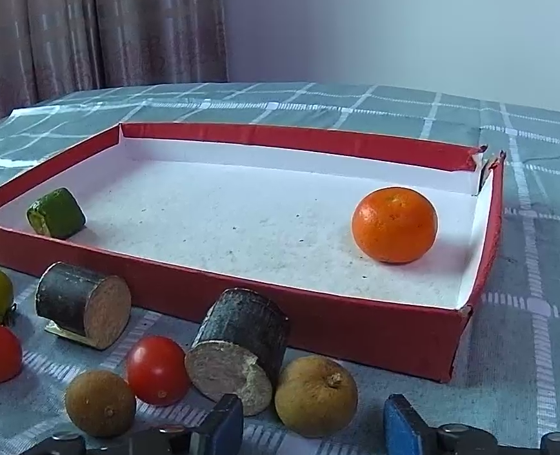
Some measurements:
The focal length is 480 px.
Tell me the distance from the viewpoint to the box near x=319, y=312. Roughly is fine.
183 mm
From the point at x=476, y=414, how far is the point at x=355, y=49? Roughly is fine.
1181 mm
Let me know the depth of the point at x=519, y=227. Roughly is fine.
282 mm
